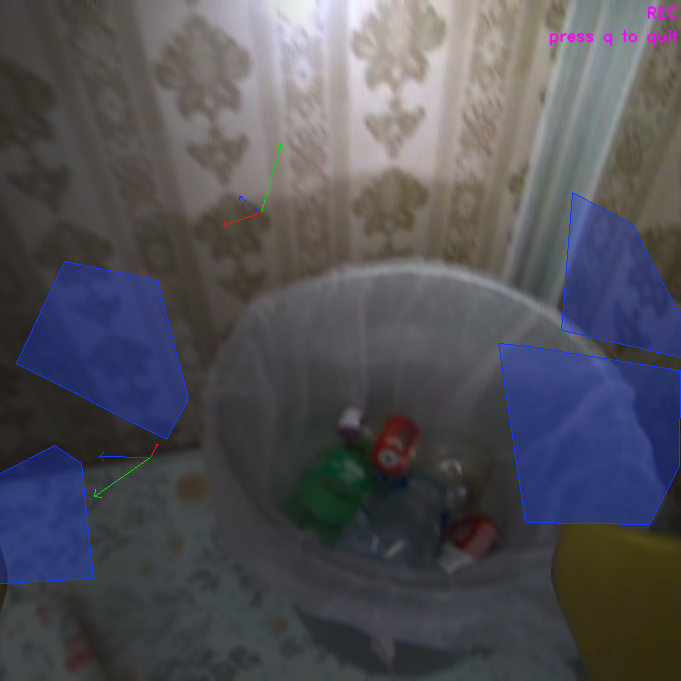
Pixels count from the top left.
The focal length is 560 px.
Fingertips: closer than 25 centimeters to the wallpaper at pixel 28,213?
no
